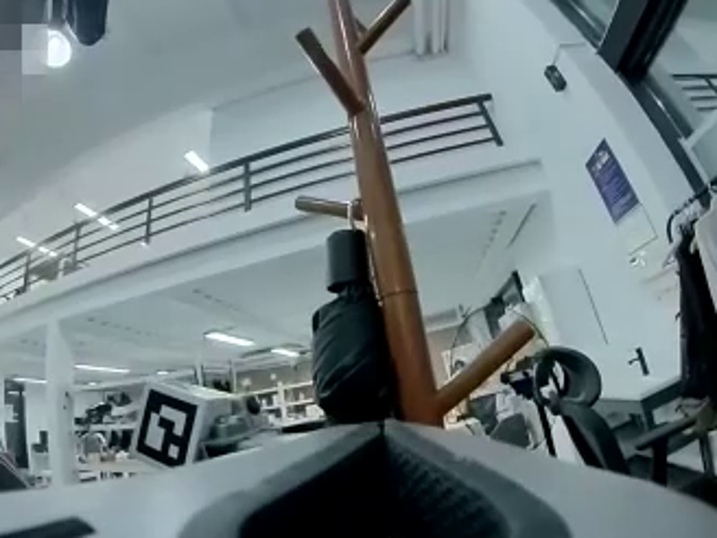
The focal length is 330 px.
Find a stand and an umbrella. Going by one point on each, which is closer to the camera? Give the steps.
Stand: pixel (374, 235), depth ≈ 27.0 cm
Umbrella: pixel (344, 346), depth ≈ 23.0 cm
Comparison: 23.0 < 27.0
Closer: umbrella
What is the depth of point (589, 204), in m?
2.012
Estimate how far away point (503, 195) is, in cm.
256.7
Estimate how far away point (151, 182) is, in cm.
455.0
